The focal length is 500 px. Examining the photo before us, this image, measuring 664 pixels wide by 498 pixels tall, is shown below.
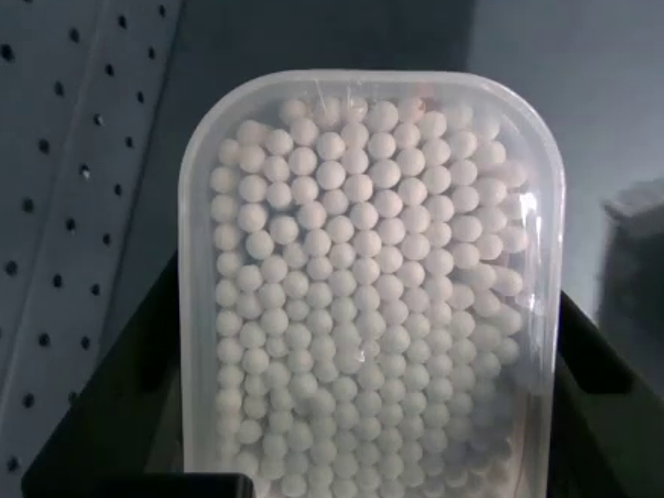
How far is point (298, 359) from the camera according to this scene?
102 millimetres

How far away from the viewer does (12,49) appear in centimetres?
17.7

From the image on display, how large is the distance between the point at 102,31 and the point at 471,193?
0.194 metres

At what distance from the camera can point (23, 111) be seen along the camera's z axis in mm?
184

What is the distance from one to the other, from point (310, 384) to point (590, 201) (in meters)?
0.153

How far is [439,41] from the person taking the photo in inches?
9.23

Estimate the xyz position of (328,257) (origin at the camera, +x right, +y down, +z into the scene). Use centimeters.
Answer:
(-0.1, 0.2, 10.1)

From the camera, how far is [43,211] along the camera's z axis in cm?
19.6

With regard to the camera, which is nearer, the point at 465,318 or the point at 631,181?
the point at 465,318

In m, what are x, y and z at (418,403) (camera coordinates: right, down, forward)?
(0.018, 0.032, 0.103)

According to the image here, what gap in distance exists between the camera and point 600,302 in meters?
0.195

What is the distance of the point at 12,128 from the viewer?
0.590 feet

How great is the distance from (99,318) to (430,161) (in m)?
0.191

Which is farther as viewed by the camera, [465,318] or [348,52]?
[348,52]

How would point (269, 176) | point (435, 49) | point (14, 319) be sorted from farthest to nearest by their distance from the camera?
point (435, 49)
point (14, 319)
point (269, 176)

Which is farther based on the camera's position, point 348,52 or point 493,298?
point 348,52

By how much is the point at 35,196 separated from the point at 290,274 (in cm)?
14.4

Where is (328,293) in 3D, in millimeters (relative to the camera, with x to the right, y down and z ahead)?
(-1, 9, 102)

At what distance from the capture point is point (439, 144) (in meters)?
0.101

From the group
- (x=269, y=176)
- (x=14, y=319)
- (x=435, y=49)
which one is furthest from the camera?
(x=435, y=49)

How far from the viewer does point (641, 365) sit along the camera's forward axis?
0.617ft

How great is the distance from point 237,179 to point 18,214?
133 millimetres

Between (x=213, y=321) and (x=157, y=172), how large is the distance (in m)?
0.172
